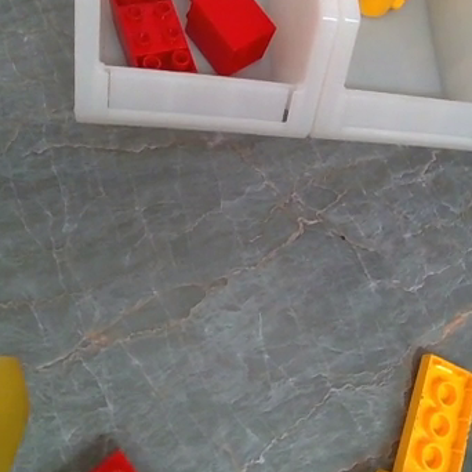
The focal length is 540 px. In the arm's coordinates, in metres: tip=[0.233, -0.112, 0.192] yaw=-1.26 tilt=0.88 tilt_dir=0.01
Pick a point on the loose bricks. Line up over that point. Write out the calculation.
Loose bricks: at (438, 425)
Spot straight below the gripper: (154, 390)
Gap right in the picture ≈ 0.145 m
Gap up in the picture ≈ -0.018 m
Picture right, in the arm's axes = (cos(yaw), sin(yaw)) = (cos(-1.26), sin(-1.26)) = (0.306, -0.952)
Picture up, in the arm's axes = (-sin(yaw), cos(yaw)) = (0.952, 0.306)
Move = gap right * picture right + gap up * picture up = 0.145 * (0.306, -0.952) + (-0.018) * (0.952, 0.306) = (0.027, -0.144) m
Target = tip + move = (0.233, -0.112) + (0.027, -0.144) = (0.260, -0.256) m
Distance to move = sqrt(0.027^2 + (-0.144)^2) = 0.147 m
Lined up before moving (within 0.02 m)? 0.147 >= 0.02, so no
